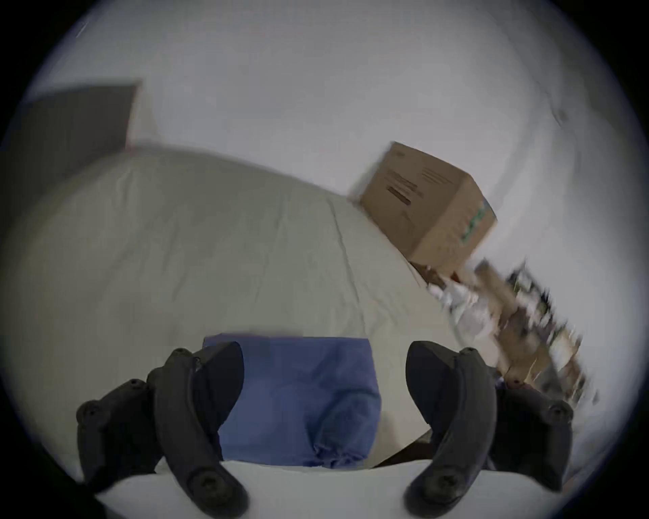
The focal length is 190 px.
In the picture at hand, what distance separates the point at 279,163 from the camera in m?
0.961

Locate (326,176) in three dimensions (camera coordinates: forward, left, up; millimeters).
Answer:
(1094, -7, 511)

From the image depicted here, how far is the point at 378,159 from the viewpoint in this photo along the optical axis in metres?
1.103

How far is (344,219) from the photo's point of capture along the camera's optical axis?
33.49 inches

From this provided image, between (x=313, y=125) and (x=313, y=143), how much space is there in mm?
103

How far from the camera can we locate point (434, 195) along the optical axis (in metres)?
0.771

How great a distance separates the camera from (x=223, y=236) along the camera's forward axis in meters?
0.379

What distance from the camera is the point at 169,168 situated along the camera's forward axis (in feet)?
1.612

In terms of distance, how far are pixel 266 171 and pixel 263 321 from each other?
883mm

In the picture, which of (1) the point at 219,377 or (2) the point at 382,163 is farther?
(2) the point at 382,163

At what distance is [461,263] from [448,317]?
59.3 centimetres

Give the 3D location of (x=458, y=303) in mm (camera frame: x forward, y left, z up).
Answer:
(720, -602, -195)

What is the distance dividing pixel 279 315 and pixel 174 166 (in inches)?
27.16

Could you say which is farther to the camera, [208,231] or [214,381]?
[208,231]

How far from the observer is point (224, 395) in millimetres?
66

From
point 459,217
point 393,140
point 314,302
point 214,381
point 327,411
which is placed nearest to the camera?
point 214,381

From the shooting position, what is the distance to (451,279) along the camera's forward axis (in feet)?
3.598

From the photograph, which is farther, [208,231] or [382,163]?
[382,163]

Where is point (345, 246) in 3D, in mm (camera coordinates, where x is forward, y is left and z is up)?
(625, -68, 46)

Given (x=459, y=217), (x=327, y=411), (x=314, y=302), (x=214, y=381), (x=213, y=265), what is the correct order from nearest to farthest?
(x=214, y=381) < (x=327, y=411) < (x=213, y=265) < (x=314, y=302) < (x=459, y=217)

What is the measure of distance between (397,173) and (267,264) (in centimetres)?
97.0

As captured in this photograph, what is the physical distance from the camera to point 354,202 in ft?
4.043

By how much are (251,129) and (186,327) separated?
0.978m
